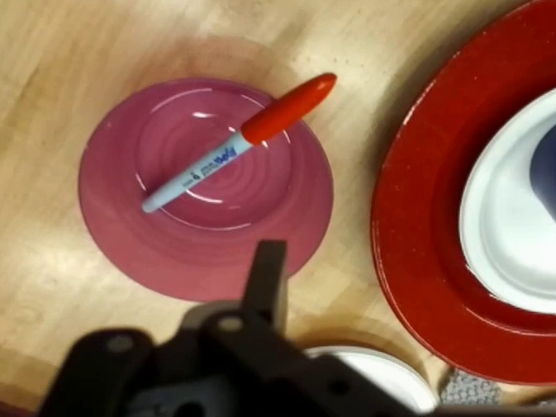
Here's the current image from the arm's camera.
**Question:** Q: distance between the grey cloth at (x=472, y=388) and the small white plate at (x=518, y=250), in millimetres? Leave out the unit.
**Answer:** 110

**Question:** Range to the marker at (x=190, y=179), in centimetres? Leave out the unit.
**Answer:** 30.3

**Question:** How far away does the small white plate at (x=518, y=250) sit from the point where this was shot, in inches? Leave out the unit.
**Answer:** 13.7

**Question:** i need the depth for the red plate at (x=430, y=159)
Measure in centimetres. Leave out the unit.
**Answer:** 31.1

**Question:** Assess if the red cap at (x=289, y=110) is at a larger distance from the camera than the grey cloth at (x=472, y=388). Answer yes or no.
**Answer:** no

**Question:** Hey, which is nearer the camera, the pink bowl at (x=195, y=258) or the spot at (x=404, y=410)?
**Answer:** spot at (x=404, y=410)

